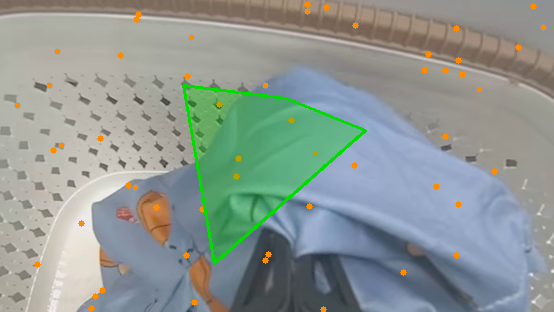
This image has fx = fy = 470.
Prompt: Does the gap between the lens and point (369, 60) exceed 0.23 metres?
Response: No.

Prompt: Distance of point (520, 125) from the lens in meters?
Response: ~0.173 metres.

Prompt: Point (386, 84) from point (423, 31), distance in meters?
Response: ~0.029 metres.

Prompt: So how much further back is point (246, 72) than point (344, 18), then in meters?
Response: ~0.034 metres.

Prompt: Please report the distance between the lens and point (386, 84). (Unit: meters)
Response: ~0.175 metres.

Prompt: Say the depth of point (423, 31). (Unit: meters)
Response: ~0.150 metres.

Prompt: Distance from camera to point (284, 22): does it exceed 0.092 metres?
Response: Yes.

